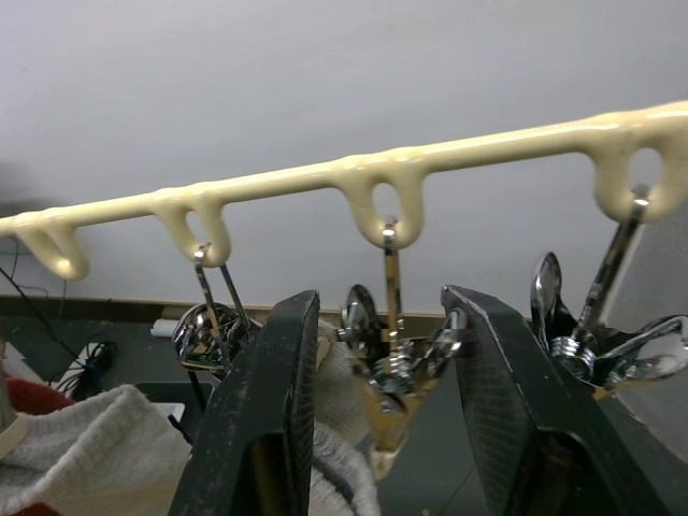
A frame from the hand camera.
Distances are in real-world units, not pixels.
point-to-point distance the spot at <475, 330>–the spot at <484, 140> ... 44 mm
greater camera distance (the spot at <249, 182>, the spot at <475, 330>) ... the spot at <249, 182>
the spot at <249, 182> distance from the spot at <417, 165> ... 46 mm
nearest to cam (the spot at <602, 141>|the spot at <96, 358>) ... the spot at <602, 141>
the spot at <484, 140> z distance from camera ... 97 mm
